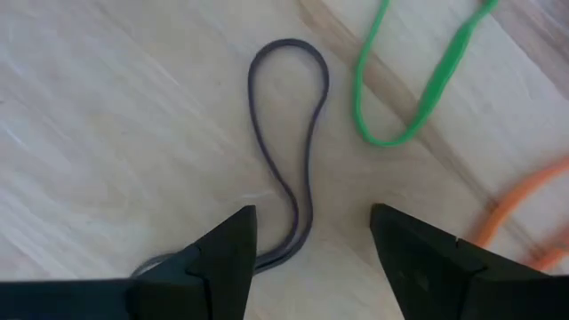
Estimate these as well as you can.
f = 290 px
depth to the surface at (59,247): 10.0 centimetres
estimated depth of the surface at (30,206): 9.8 centimetres
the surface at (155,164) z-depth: 9.7 centimetres
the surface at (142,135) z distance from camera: 9.5 centimetres
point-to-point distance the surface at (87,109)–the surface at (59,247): 5.0 centimetres
